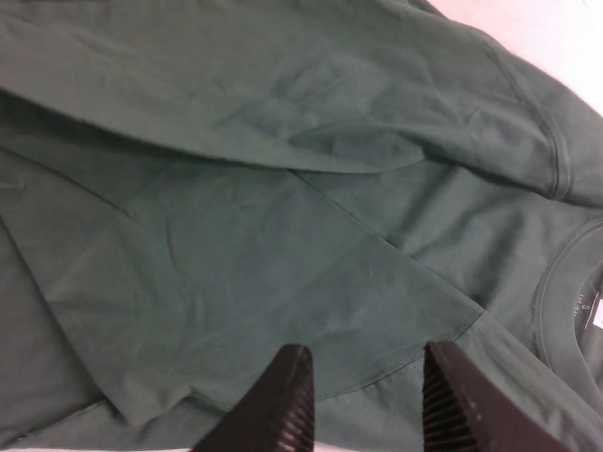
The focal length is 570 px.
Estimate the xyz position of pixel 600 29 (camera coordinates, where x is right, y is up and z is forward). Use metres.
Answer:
(0.257, 0.169, 0.475)

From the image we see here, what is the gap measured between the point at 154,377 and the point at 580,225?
1.039 feet

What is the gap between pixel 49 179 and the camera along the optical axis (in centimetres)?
44.0

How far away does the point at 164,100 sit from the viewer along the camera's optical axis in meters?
0.458

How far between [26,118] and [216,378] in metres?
0.251

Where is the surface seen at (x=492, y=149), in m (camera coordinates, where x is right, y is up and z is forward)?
(0.148, 0.060, 0.434)

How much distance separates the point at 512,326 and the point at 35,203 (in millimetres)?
351

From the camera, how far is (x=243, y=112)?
453mm

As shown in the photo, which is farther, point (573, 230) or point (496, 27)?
point (496, 27)

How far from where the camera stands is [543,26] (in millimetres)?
479

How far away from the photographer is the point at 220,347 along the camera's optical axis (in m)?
0.383

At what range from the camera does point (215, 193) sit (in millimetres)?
430

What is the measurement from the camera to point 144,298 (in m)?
0.401

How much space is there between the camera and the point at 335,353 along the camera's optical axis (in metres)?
0.379

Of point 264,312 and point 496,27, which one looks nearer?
point 264,312

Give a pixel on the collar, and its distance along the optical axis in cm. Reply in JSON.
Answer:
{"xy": [566, 276], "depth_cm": 39.3}

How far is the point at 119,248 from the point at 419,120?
24.5 cm
